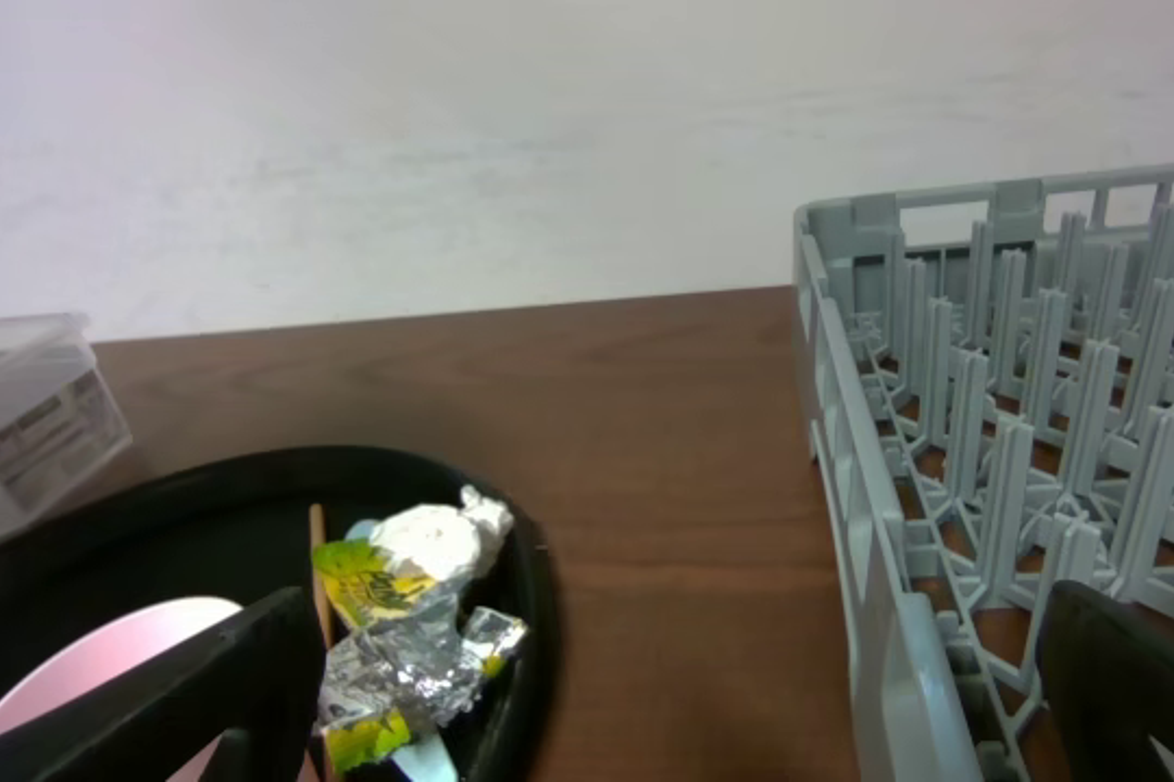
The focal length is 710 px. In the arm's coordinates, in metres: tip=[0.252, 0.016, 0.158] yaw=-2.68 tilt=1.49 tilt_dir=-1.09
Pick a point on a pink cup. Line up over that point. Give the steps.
Pink cup: pixel (148, 631)
Spot straight below the gripper: below the picture
Gap right in the picture ≈ -0.186 m
Gap up in the picture ≈ 0.090 m
Picture right, in the arm's axes = (cos(yaw), sin(yaw)) = (cos(-2.68), sin(-2.68)) = (-0.895, -0.445)
Picture up, in the arm's axes = (-sin(yaw), cos(yaw)) = (0.445, -0.895)
Move = gap right × picture right + gap up × picture up = -0.186 × (-0.895, -0.445) + 0.090 × (0.445, -0.895) = (0.207, 0.002) m
Goal = tip + move = (0.252, 0.016) + (0.207, 0.002) = (0.459, 0.018) m
Length of the move = √(0.207² + 0.002²) = 0.207 m
Already lined up (within 0.02 m)? 0.207 ≥ 0.02, so no
